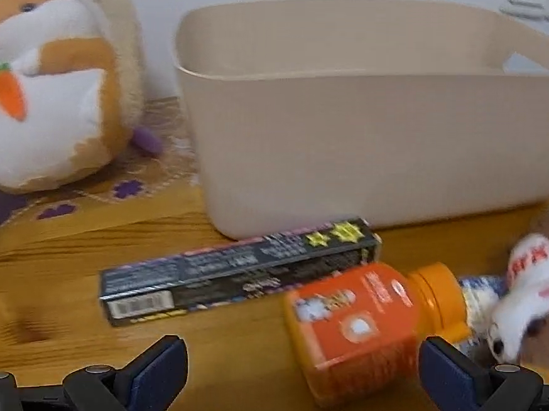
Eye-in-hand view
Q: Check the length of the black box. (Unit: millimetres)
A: 163 mm.
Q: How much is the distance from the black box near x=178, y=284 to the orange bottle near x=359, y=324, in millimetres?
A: Straight line: 104 mm.
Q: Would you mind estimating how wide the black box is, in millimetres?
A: Best guess: 33 mm.
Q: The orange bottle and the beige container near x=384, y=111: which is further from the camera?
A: Probably the beige container.
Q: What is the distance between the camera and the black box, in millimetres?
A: Somewhere near 247 mm.
